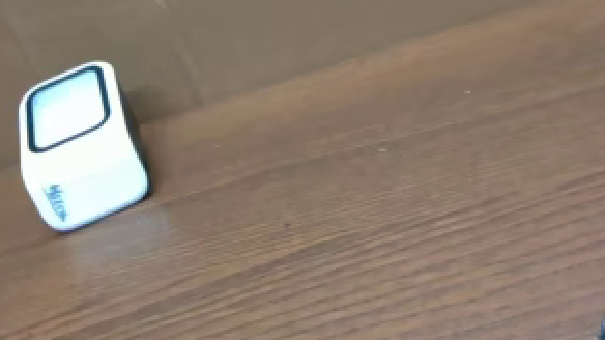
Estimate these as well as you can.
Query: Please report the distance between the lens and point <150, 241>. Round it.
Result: 48 centimetres
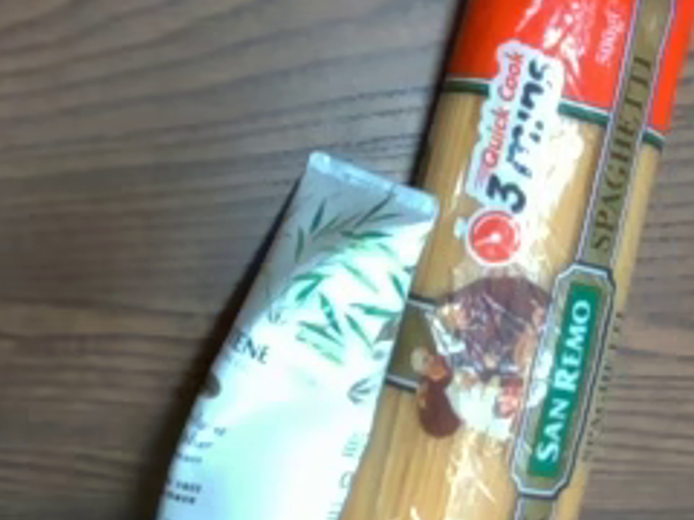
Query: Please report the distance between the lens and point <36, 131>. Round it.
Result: 33 centimetres
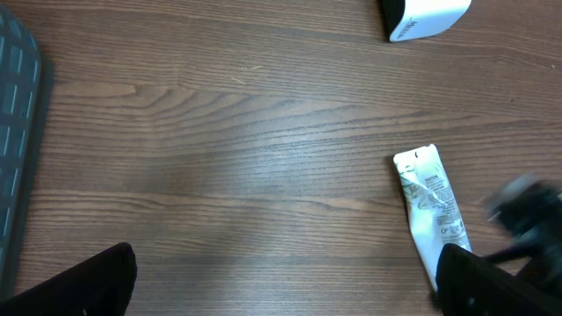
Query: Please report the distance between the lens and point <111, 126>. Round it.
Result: 32 centimetres
